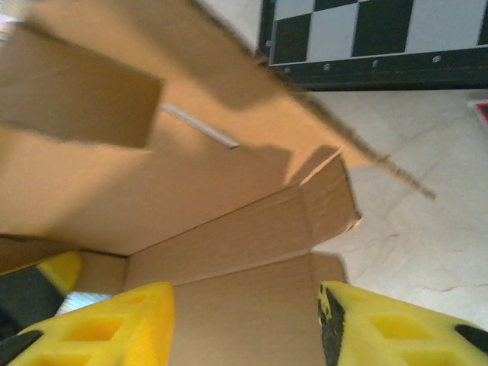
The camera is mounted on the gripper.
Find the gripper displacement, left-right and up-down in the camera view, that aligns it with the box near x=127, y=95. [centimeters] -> 4 to the left, 6 up
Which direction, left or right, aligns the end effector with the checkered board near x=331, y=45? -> right
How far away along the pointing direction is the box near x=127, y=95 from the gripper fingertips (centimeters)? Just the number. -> 3
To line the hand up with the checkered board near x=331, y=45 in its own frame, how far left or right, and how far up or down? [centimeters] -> 7 to the right, 7 up
